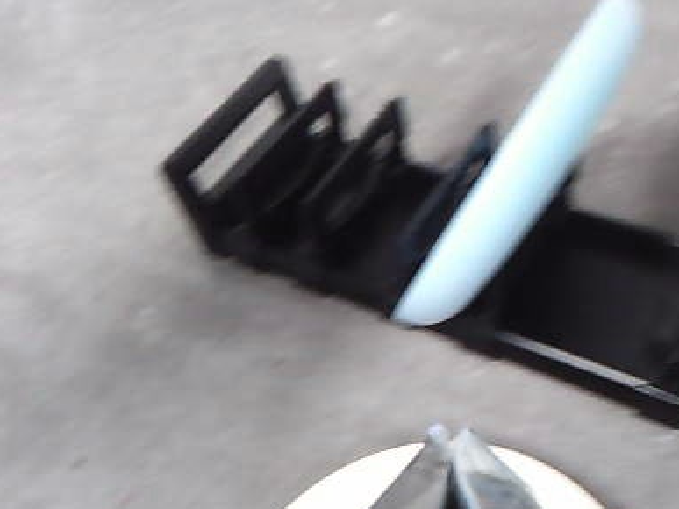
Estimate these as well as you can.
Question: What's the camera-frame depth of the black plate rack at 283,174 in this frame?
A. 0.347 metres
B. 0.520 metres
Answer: B. 0.520 metres

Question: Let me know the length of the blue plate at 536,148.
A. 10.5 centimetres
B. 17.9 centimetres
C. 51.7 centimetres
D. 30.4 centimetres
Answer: B. 17.9 centimetres

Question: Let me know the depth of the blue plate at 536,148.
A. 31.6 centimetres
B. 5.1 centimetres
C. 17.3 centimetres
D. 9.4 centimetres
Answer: A. 31.6 centimetres

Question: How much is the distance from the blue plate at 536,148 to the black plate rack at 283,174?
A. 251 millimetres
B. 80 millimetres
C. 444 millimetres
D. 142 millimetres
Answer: A. 251 millimetres

